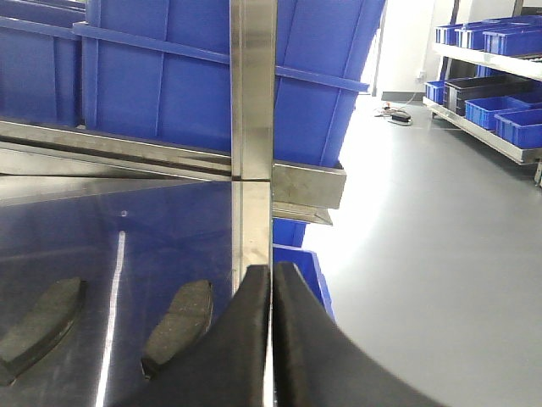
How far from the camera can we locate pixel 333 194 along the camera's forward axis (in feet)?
2.36

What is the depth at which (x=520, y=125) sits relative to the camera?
306.2 cm

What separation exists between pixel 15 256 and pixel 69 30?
40.0cm

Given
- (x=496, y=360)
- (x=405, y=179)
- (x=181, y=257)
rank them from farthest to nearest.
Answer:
1. (x=405, y=179)
2. (x=496, y=360)
3. (x=181, y=257)

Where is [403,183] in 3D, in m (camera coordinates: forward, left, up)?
(2.918, -0.929, 0.046)

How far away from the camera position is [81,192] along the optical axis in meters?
0.58

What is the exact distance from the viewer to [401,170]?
316.1 centimetres

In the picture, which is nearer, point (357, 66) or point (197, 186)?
point (197, 186)

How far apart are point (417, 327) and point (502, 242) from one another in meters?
0.92

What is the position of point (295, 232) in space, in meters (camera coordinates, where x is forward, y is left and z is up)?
(1.309, -0.081, -0.133)

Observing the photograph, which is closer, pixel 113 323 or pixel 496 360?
pixel 113 323

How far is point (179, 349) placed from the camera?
0.30 metres

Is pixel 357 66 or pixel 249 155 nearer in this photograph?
pixel 249 155

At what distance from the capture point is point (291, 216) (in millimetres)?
763

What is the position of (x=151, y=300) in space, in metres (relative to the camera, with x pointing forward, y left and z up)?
(0.373, 0.105, -0.098)

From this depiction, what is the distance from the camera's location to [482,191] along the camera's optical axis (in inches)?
111.33

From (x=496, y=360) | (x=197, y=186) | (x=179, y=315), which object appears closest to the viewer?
(x=179, y=315)

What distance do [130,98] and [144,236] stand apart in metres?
0.31

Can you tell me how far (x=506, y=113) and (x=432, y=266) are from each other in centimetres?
175.4

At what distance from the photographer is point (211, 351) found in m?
0.07

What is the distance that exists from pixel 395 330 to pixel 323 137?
3.823ft

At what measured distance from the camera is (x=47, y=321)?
32.6cm

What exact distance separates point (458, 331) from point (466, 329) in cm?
3.3
